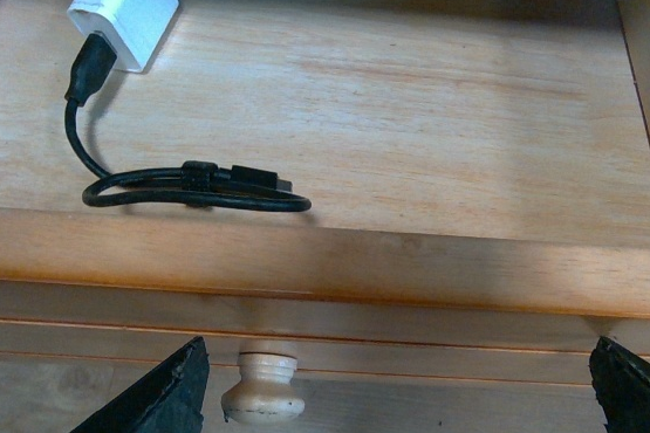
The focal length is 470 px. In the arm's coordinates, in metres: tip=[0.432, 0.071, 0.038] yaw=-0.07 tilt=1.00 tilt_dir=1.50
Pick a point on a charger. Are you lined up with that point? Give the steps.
Charger: at (124, 6)
Where the gripper would land if it went straight down: (389, 347)
Error right in the image ≈ -0.110 m
Error up in the image ≈ 0.159 m
Image right, in the arm's axes = (cos(yaw), sin(yaw)) = (cos(-0.07), sin(-0.07)) = (0.998, -0.070)
Image up, in the arm's axes = (-sin(yaw), cos(yaw)) = (0.070, 0.998)
Move = error right · image right + error up · image up = -0.110 · (0.998, -0.070) + 0.159 · (0.070, 0.998) = (-0.099, 0.166) m
Goal = tip + move = (0.432, 0.071) + (-0.099, 0.166) = (0.333, 0.237) m
Length of the move = √((-0.099)² + 0.166²) = 0.193 m
Lined up (within 0.02 m)? 0.193 ≥ 0.02, so no
